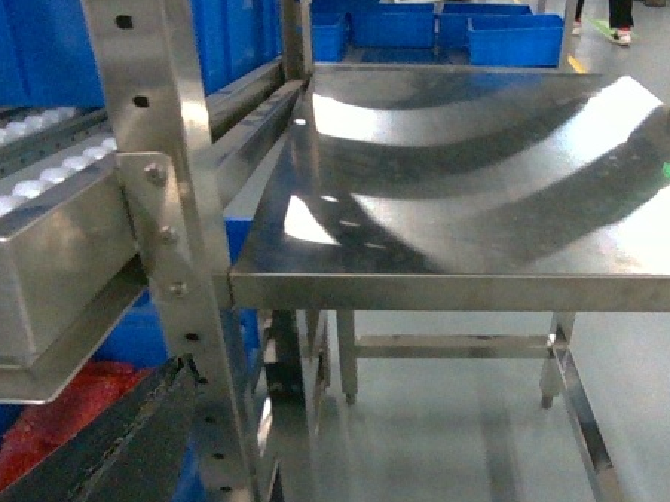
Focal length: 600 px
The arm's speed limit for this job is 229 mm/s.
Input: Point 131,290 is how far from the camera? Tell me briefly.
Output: Close to 450 millimetres.
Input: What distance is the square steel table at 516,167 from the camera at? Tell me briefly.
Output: Looks like 671 millimetres.
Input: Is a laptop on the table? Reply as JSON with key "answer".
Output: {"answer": "no"}
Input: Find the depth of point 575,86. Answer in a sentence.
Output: The camera is 927 millimetres from point 575,86.
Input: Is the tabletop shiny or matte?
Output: Shiny
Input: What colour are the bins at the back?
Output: The bins at the back are blue.
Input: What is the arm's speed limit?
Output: The arm's speed limit is 229 mm/s.
